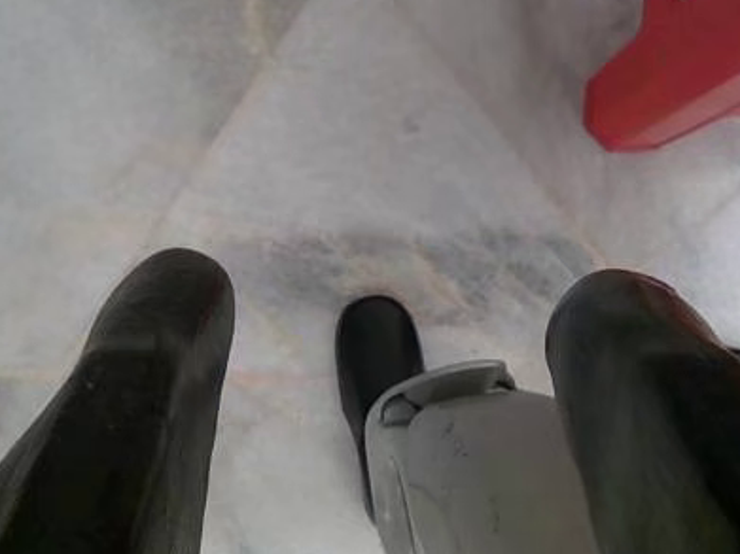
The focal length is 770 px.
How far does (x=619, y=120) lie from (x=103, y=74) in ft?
1.414

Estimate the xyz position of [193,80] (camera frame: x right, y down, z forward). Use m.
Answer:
(-0.152, -0.169, 0.654)

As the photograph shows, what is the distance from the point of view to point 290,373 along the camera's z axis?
0.657m

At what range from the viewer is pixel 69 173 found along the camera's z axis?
2.145 ft

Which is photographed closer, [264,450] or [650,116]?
[650,116]

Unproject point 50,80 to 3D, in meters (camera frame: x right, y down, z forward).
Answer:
(-0.277, -0.170, 0.653)

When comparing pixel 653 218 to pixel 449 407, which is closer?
pixel 449 407

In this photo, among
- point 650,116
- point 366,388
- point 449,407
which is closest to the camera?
point 449,407

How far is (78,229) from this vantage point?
0.654 meters

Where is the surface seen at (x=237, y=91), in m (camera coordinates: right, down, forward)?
(-0.114, -0.159, 0.655)

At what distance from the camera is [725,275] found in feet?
2.185

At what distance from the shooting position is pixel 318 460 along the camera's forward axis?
65.7cm

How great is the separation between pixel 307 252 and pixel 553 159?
8.80 inches

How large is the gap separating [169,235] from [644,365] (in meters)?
0.611

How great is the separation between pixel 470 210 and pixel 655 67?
0.613 ft

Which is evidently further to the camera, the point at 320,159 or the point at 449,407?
the point at 320,159

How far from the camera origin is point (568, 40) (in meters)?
0.661

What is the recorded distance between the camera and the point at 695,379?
7.5 cm

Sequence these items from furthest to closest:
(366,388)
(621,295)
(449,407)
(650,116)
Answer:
1. (366,388)
2. (650,116)
3. (449,407)
4. (621,295)

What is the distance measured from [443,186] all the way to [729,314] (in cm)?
26.7

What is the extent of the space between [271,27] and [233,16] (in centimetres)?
3.4

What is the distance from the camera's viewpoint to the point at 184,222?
65.5 centimetres

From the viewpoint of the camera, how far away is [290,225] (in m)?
0.656
